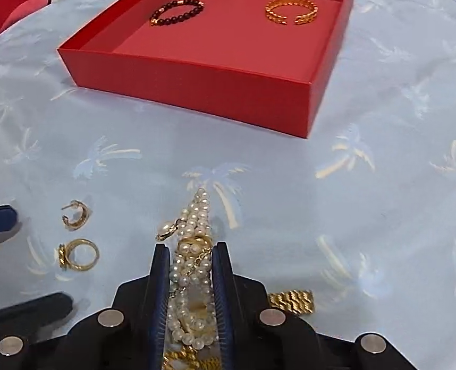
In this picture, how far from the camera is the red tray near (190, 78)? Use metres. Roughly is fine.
Around 0.23 m
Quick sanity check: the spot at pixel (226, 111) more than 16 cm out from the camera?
Yes
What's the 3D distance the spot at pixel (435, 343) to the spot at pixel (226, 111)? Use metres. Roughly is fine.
Around 0.21 m
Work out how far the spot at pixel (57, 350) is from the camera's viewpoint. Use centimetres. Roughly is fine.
Around 6 cm
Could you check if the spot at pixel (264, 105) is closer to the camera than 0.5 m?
Yes
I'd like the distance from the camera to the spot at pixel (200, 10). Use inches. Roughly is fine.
Around 14 in
